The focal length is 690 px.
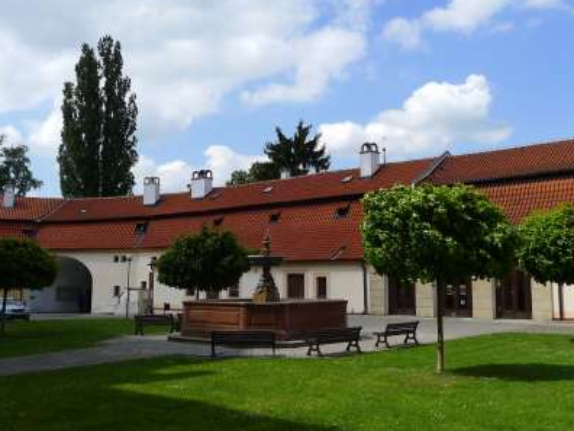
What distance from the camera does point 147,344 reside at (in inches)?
869

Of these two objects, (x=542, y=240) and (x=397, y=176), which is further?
(x=397, y=176)

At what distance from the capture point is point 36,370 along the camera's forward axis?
16340 millimetres

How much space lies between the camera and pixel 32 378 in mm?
15005

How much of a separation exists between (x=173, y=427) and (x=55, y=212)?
47068 millimetres

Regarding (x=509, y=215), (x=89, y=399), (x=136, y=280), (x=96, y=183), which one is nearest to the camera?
(x=89, y=399)

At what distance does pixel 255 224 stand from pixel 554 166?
61.2 feet

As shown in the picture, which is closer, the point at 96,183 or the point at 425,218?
the point at 425,218

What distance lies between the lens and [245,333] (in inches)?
741

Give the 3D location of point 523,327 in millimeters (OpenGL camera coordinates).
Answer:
(9329, -4393, -26658)

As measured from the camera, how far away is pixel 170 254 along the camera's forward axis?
28383 millimetres

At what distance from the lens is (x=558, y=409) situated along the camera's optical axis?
10100 millimetres

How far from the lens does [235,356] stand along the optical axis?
18.5 m

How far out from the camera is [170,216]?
48.4m

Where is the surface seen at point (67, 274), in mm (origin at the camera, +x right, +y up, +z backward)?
(-16922, -4586, -53532)

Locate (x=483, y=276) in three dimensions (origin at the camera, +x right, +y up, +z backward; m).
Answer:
(4.15, -1.29, -14.32)

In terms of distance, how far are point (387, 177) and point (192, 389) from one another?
28798 millimetres

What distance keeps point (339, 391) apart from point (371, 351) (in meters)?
6.86

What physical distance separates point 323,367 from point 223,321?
7.22m

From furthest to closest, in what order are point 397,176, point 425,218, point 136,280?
1. point 136,280
2. point 397,176
3. point 425,218

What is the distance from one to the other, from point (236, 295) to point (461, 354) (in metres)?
26.1

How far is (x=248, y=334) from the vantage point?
1871 cm

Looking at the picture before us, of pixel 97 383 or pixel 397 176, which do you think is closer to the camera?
pixel 97 383
